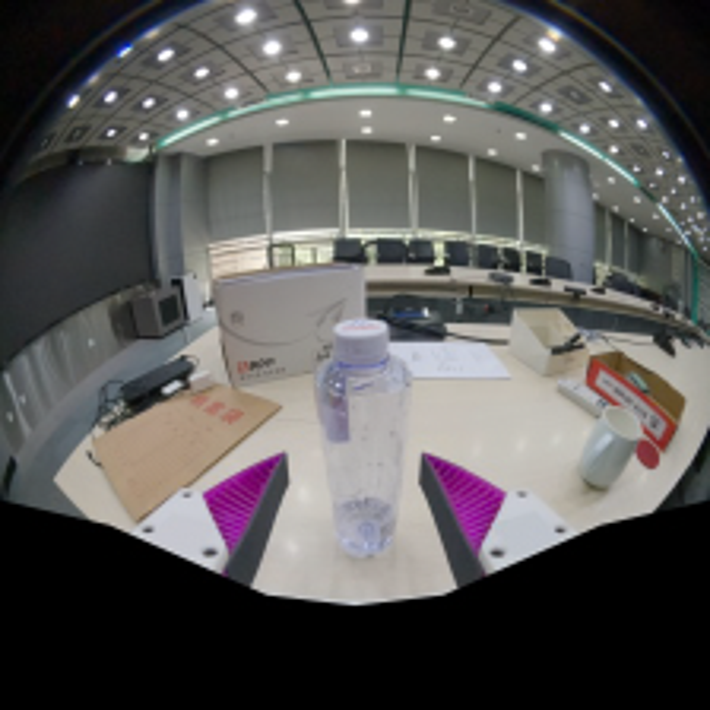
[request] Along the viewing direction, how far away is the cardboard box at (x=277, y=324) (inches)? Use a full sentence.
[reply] The camera sees the cardboard box at (x=277, y=324) at a depth of 21 inches.
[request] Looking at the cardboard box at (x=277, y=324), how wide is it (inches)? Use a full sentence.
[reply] The physical width of the cardboard box at (x=277, y=324) comes out to 12 inches.
